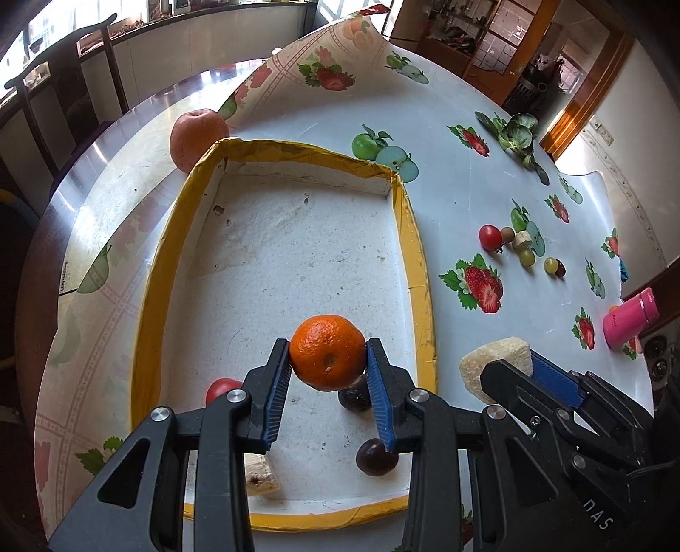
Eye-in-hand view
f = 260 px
Operator: Tap the small red fruit at pixel (489, 234) on its left side, camera view. Does the small red fruit at pixel (489, 234) end up farther or closer, relative to the small orange at pixel (327, 345)?
Robot: farther
Operator: Hit the small red fruit at pixel (489, 234) from its right side, as seen in the image: would it move toward the picture's middle?
Robot: yes
Operator: Which fits the blank to make this false, farther from or closer to: 'the small orange at pixel (327, 345) is ___ the camera than the small red fruit at pixel (489, 234)'?
Robot: farther from
Operator: Trimming the image from the top edge downward, which of the small red fruit at pixel (489, 234) or the small orange at pixel (327, 345) stays visible longer?
Robot: the small orange
Operator: If the small orange at pixel (327, 345) were moved to exactly where the small red fruit at pixel (489, 234) is, would it look bigger in the photo?
Robot: no
